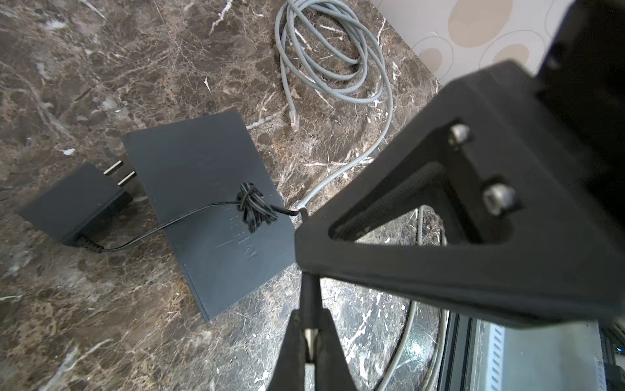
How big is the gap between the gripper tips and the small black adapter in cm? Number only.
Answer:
17.7
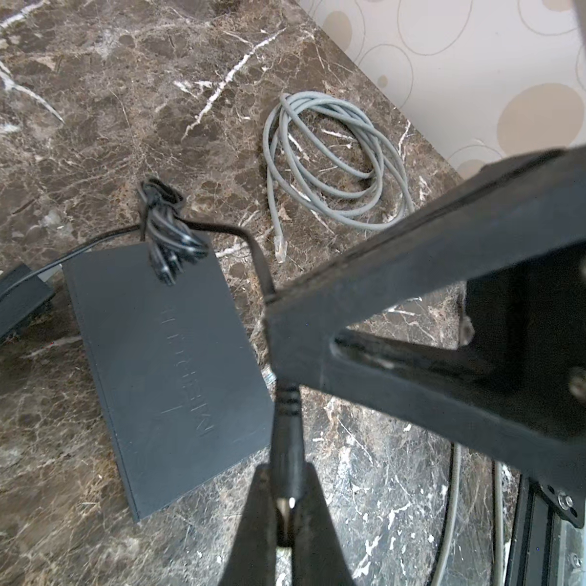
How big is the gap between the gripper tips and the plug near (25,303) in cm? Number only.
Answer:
18.9
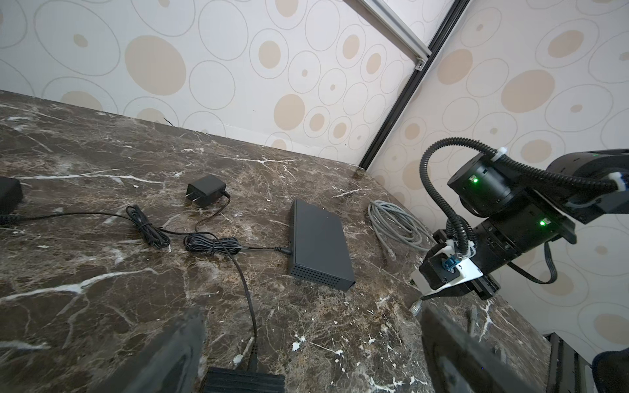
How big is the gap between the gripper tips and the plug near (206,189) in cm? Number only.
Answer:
30.2
